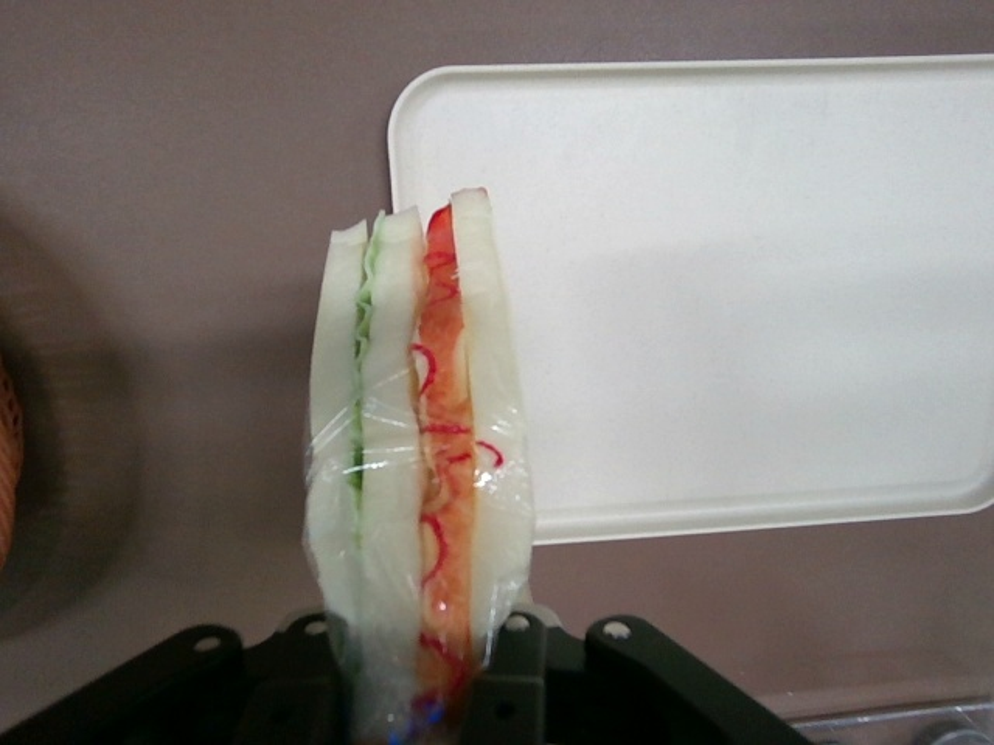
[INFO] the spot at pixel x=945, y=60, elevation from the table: 0 millimetres
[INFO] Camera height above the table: 338 millimetres
